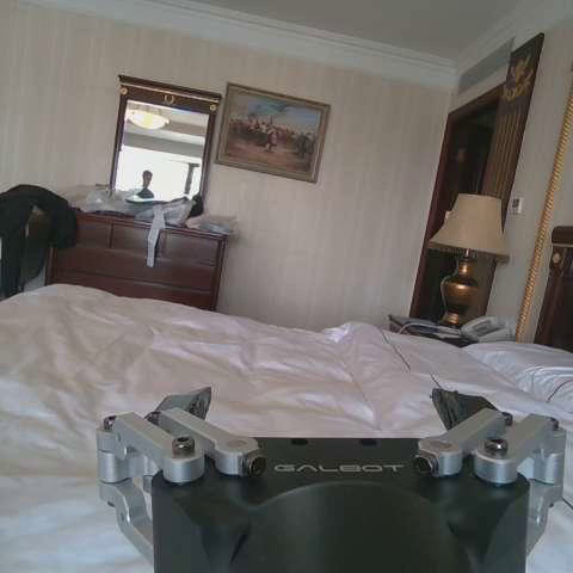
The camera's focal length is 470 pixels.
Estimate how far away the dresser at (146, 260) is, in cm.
317.5
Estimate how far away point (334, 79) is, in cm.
365.7
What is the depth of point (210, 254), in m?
3.250
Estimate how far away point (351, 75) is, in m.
3.667
